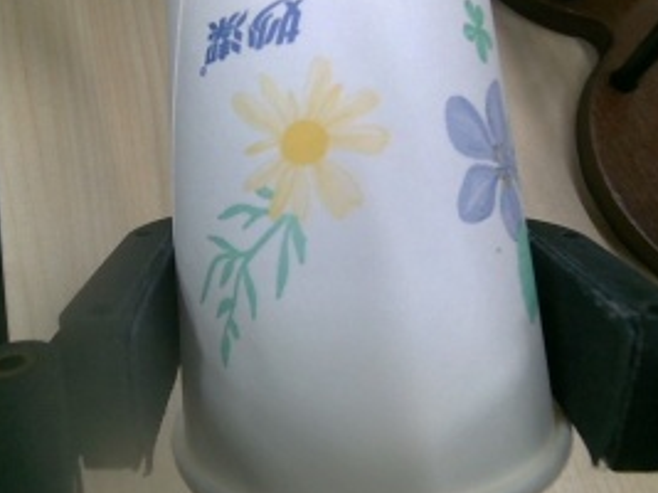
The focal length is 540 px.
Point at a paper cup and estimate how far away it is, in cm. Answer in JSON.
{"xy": [370, 405], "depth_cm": 5.5}
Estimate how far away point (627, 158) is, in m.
0.16
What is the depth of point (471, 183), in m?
0.06
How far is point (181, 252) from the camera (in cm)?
6.8
